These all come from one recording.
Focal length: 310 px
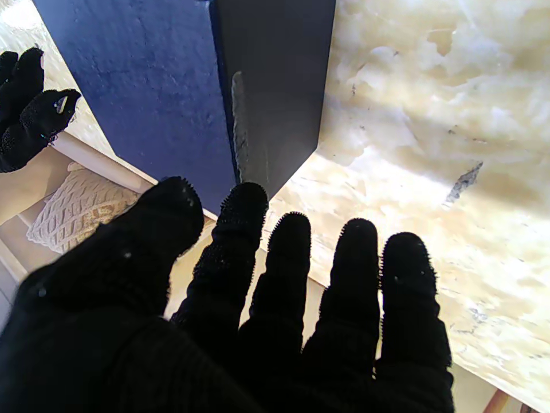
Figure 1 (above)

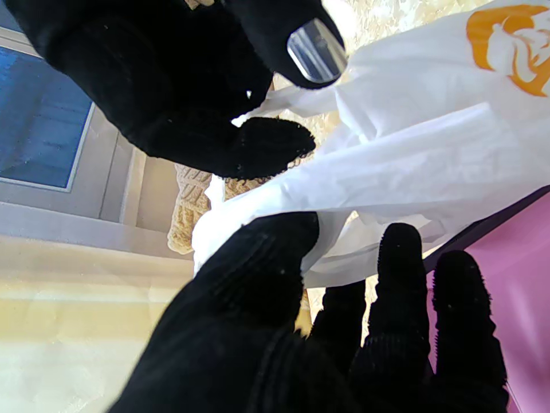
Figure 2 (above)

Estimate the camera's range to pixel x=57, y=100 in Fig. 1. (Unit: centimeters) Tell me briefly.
Looks like 21.2 centimeters.
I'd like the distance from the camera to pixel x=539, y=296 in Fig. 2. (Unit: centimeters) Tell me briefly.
Its depth is about 18.2 centimeters.
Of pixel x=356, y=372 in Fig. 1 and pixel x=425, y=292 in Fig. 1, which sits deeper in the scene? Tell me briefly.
Probably pixel x=425, y=292 in Fig. 1.
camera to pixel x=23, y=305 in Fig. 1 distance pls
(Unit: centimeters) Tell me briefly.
5.5 centimeters or so.
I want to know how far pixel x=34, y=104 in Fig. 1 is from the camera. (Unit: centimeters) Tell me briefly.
Somewhere near 20.3 centimeters.
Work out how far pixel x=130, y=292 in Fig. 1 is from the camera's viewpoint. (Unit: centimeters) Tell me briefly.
It's roughly 6.2 centimeters from the lens.
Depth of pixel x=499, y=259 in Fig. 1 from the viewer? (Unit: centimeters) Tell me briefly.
Around 21.0 centimeters.
